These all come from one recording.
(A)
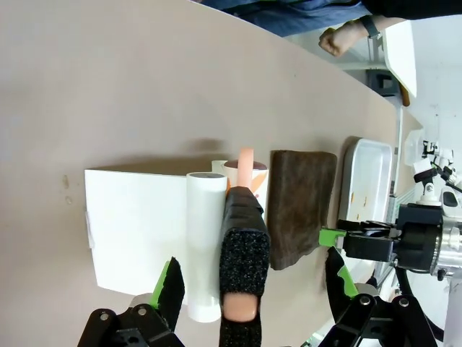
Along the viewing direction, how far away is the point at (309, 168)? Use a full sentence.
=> In this image, the depth of the point at (309, 168) is roughly 38.2 cm.
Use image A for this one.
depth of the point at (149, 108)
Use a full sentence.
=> The estimated depth of the point at (149, 108) from the camera is 21.3 cm.
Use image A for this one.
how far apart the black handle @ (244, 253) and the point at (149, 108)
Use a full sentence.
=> Measured in 3D, the distance from the black handle @ (244, 253) to the point at (149, 108) is 16.3 cm.
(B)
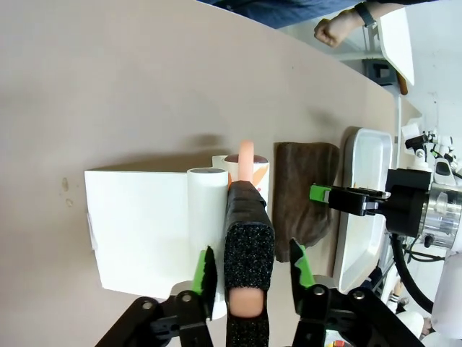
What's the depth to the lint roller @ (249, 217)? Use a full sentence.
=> The depth of the lint roller @ (249, 217) is 10.6 cm.
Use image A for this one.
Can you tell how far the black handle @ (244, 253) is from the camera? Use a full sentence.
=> The black handle @ (244, 253) has a depth from the camera of 10.1 cm.
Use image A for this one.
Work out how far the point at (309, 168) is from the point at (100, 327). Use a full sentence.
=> In the real scene, the point at (309, 168) and the point at (100, 327) are separated by 35.3 cm, point to point.
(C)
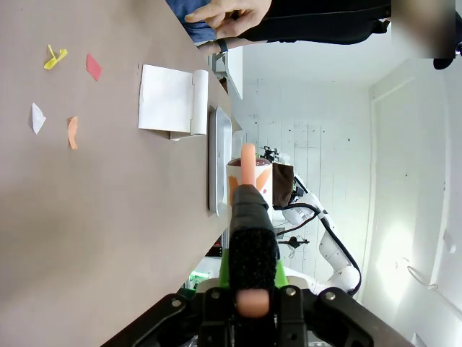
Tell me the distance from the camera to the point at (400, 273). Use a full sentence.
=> The camera is separated from the point at (400, 273) by 278.3 cm.
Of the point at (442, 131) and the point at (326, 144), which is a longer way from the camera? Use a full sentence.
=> Ranking the point at (442, 131) and the point at (326, 144) by depth, the farther comes out as the point at (326, 144).
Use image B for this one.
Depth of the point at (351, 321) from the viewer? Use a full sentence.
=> Relative to the camera, the point at (351, 321) sits at a depth of 8.2 cm.
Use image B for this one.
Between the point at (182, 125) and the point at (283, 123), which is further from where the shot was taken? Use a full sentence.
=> Comparing how far the point at (283, 123) and the point at (182, 125) are from the camera, the farther is the point at (283, 123).
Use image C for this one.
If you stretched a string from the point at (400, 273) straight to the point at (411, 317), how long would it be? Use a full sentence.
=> The distance separating the point at (400, 273) and the point at (411, 317) is roughly 64.8 cm.
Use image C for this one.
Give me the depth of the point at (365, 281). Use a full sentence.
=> The point at (365, 281) appears at a camera distance of 386.3 cm.
